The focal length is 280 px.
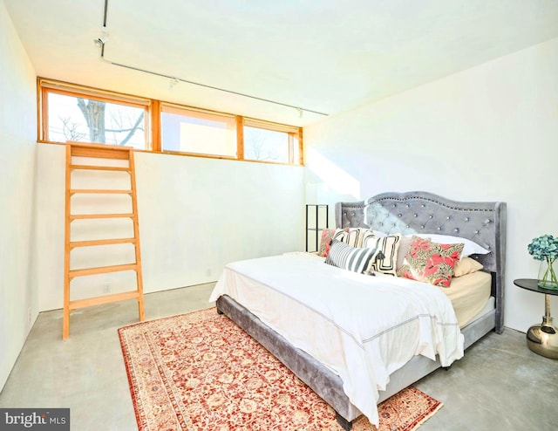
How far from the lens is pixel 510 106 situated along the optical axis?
2686mm

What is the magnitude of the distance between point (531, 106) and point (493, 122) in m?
0.29

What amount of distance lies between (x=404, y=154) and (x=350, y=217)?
3.76ft

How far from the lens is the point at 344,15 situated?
6.91ft

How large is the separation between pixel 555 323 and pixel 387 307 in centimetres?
192

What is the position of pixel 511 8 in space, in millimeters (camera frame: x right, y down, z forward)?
(1663, -1482, 2023)

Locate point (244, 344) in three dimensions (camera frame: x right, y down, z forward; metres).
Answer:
(-0.30, 1.13, 2.48)

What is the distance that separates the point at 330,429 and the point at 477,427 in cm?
81

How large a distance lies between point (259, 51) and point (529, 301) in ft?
11.2

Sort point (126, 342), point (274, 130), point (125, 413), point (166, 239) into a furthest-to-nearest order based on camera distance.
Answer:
point (274, 130)
point (166, 239)
point (126, 342)
point (125, 413)

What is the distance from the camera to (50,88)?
3283 millimetres

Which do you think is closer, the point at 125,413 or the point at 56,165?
the point at 125,413

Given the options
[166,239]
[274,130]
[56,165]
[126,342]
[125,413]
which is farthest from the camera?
[274,130]

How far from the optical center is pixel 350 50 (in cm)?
259

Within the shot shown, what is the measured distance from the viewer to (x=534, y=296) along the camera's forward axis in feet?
8.55

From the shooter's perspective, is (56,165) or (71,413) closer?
(71,413)

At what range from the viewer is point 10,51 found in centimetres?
220

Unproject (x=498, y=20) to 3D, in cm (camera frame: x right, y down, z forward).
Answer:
(167, -149, 216)

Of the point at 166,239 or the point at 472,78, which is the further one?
the point at 166,239

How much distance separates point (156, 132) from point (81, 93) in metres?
0.91

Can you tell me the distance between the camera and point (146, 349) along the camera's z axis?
2398mm

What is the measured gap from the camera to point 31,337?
2.59 metres

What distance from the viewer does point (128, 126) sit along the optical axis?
375 centimetres
